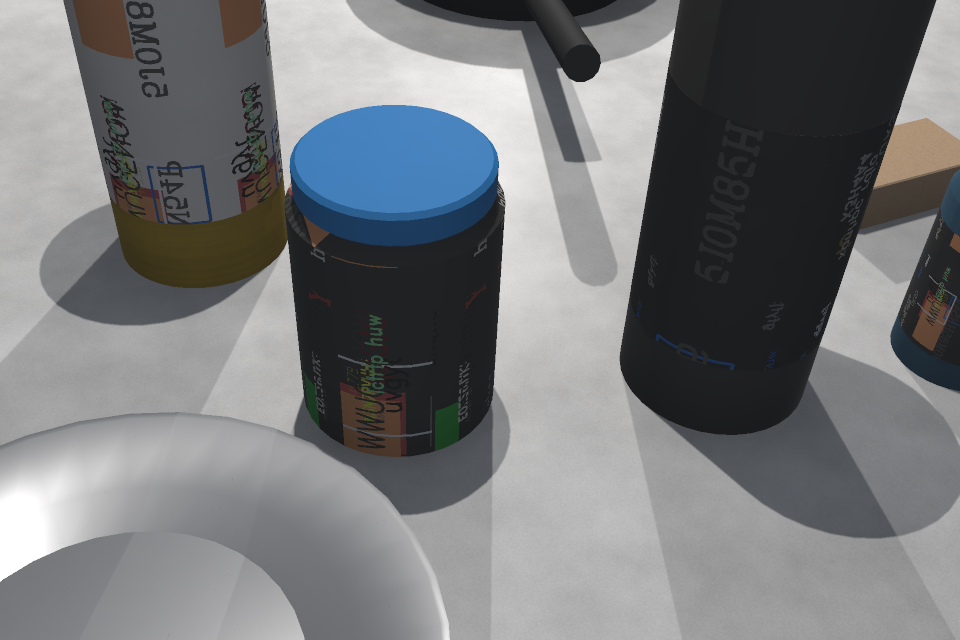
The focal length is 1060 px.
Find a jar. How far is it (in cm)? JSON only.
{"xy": [396, 276], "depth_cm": 38.5}
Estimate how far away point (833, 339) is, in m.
0.526
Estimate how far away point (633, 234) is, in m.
0.586
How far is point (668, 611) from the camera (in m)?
0.404
